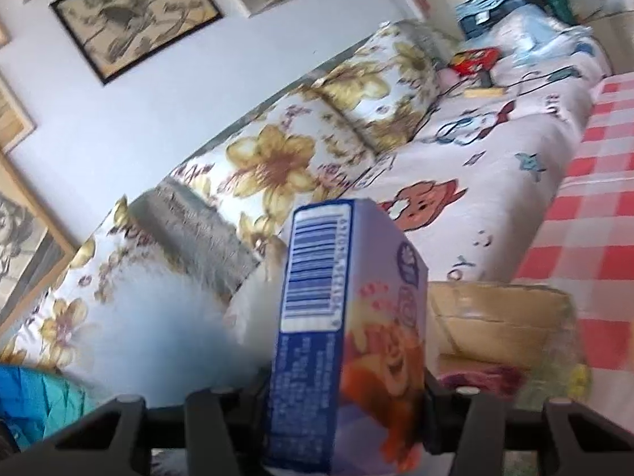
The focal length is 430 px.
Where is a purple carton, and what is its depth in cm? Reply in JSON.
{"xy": [347, 381], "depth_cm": 9.5}
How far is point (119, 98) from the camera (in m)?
1.03
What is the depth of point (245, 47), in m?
1.27
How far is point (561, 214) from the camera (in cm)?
45.3
